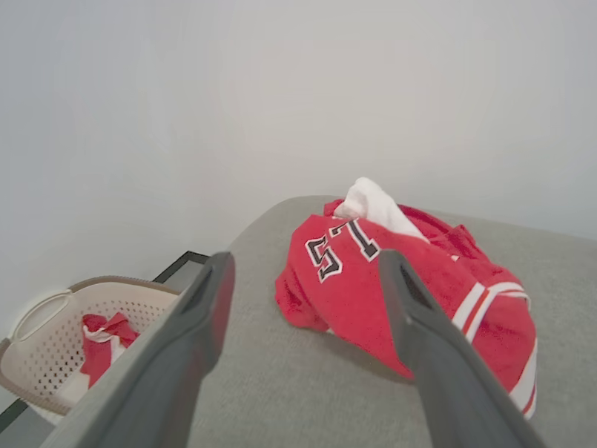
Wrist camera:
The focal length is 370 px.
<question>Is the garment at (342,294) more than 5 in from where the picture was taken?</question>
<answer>yep</answer>
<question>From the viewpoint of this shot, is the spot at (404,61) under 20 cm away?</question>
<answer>nope</answer>
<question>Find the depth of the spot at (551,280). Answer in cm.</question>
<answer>Roughly 31.9 cm from the viewpoint.</answer>
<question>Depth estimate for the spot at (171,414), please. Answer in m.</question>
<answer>0.065 m or so.</answer>
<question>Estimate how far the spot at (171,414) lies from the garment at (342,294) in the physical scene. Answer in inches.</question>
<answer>Best guess: 7.8 in.</answer>
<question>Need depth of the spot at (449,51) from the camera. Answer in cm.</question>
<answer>50.6 cm or so.</answer>
